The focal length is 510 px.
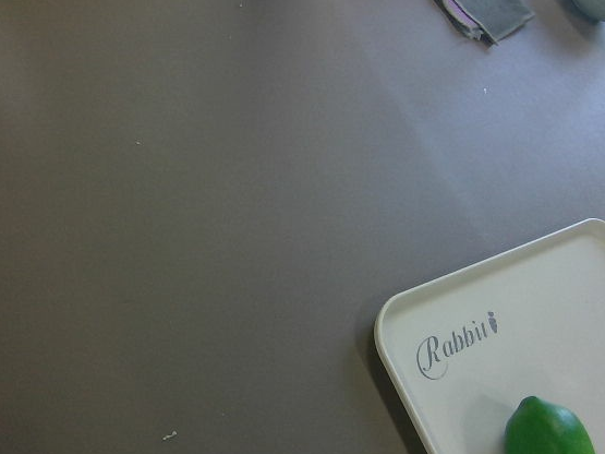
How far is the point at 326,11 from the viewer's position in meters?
0.500

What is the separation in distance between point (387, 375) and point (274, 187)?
0.155m

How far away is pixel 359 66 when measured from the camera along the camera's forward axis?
47.9 centimetres

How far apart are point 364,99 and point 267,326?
23.8cm

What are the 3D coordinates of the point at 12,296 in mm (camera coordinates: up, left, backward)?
(-38, 159, -275)

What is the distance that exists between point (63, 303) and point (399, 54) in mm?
390

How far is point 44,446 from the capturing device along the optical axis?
0.811 ft

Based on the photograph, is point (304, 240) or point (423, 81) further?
point (423, 81)

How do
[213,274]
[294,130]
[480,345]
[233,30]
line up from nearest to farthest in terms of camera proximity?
1. [213,274]
2. [480,345]
3. [294,130]
4. [233,30]

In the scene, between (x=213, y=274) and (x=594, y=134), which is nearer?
(x=213, y=274)

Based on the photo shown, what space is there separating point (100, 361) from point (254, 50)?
0.285m

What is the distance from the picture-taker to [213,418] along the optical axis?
28.3cm

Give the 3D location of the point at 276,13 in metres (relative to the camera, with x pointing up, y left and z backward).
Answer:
(0.196, 0.024, -0.470)

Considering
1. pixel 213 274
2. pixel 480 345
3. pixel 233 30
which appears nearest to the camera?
pixel 213 274

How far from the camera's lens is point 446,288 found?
1.262 feet

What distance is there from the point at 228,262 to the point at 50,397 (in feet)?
0.421

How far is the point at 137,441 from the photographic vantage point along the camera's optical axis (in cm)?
26.4

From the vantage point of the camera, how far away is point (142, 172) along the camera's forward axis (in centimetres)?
34.0

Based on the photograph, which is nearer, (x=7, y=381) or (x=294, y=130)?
(x=7, y=381)

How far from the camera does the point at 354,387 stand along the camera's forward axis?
0.324 metres

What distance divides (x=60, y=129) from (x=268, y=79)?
6.76 inches

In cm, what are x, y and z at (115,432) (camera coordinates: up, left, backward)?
(-10.8, 9.8, -26.2)

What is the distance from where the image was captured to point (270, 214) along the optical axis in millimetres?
363
